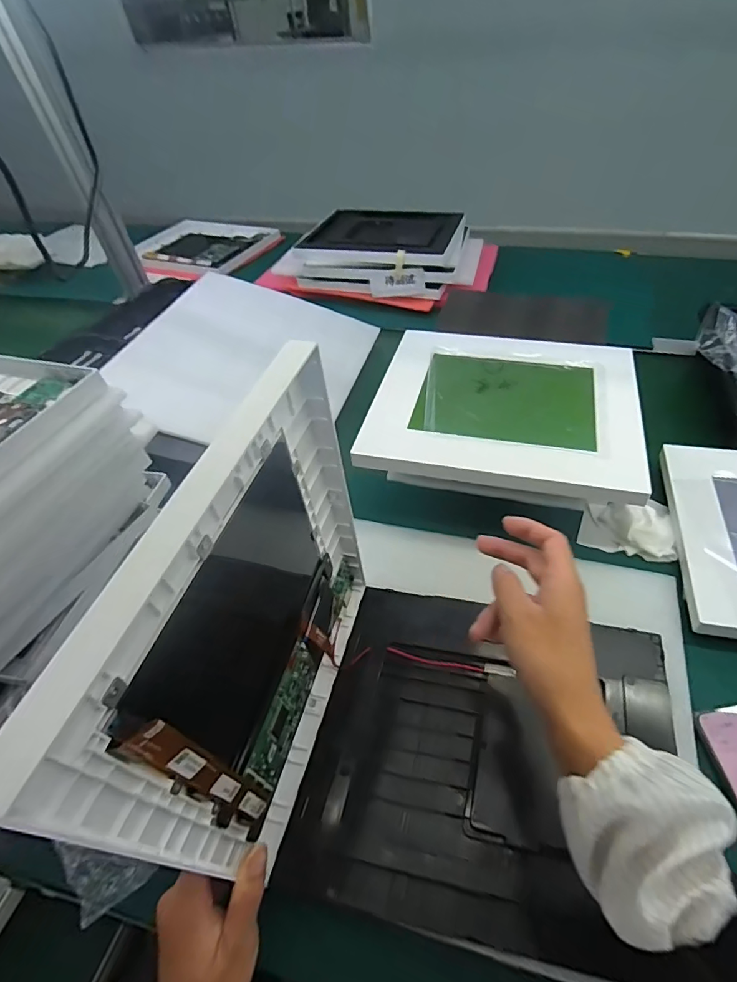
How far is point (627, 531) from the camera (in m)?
0.55
